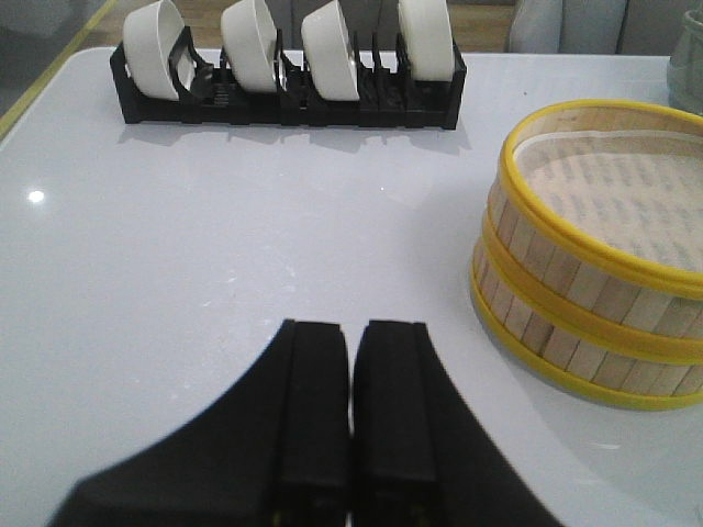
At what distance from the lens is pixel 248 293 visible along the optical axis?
457mm

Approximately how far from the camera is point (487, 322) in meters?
0.436

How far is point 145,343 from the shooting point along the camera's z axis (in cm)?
41.4

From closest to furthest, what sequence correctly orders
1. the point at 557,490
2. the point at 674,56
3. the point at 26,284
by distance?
the point at 557,490 < the point at 26,284 < the point at 674,56

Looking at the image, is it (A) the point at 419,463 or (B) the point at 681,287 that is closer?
(A) the point at 419,463

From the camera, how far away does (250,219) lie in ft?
1.744

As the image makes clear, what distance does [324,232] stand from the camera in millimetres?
521

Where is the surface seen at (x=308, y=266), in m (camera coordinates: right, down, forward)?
(-0.040, 0.025, 0.485)

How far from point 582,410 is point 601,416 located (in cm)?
1.3

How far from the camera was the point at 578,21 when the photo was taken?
97.9 cm

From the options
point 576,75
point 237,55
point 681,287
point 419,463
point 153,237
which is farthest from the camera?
point 576,75

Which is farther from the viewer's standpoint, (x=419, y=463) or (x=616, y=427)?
(x=616, y=427)

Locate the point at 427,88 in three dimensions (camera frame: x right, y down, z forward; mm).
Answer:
(95, -190, 682)

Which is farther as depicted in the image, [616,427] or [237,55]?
[237,55]

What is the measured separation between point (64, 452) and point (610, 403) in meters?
0.373

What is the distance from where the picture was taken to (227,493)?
0.209ft

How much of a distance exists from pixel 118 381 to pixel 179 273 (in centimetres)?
11.0

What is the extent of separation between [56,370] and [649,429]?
1.391 feet

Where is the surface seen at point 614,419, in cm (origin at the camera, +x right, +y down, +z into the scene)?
(18.5, 12.8, 38.3)

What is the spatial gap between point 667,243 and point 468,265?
16.3cm

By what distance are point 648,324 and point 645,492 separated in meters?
0.109

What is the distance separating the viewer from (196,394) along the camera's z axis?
15.10 inches

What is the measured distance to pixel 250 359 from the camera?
1.336ft
